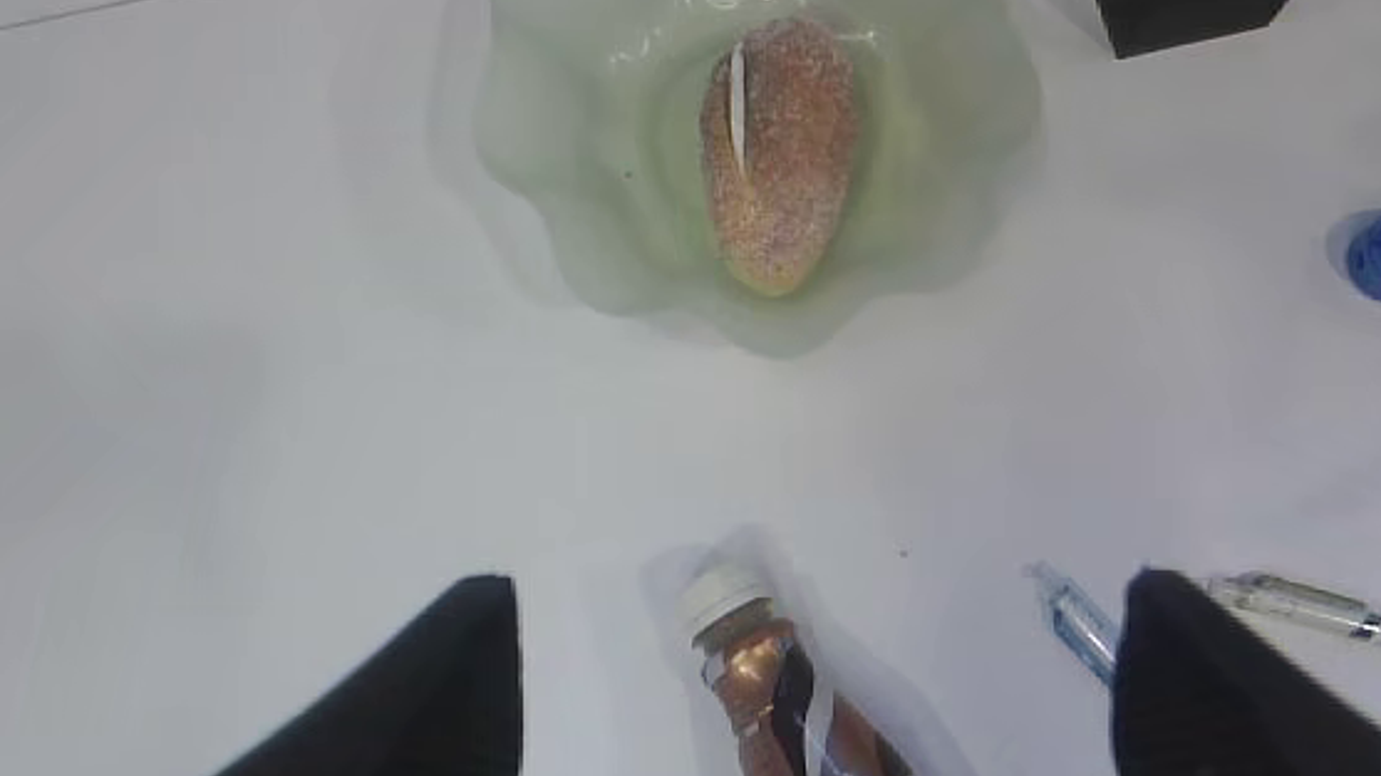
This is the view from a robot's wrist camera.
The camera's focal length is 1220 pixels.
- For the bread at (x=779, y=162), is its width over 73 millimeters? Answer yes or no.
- No
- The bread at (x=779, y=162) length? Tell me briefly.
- Physically, the bread at (x=779, y=162) is about 107 millimeters in length.
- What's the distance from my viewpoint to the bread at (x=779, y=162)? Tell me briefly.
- The bread at (x=779, y=162) lies at roughly 455 millimeters from the camera.
